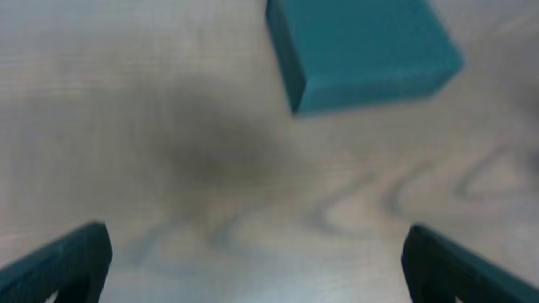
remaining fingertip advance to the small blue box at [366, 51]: 30.5 cm.
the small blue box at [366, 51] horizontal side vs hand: Right.
